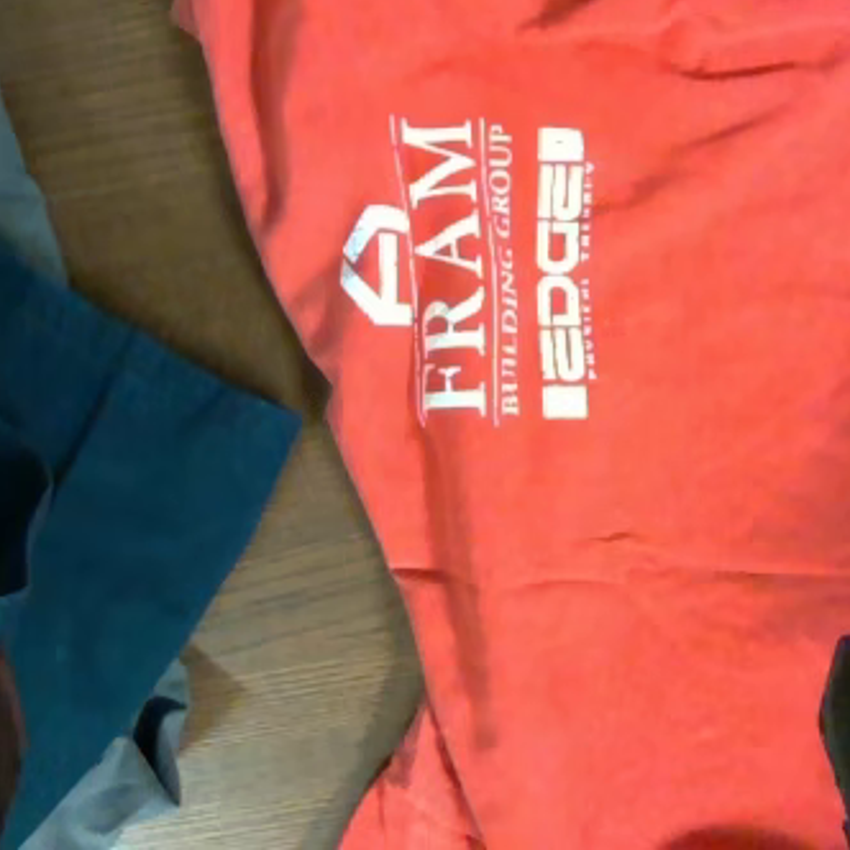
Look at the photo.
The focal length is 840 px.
1. Does the navy garment at [80, 457] lie to the right of the gripper in the frame?
[A] Yes
[B] No
[B] No
2. Is the claw right of the T-shirt at [746, 211]?
[A] Yes
[B] No
[B] No
3. In the displayed image, does the navy garment at [80, 457] lie down or up relative to the T-shirt at [746, 211]?
[A] up
[B] down
[B] down
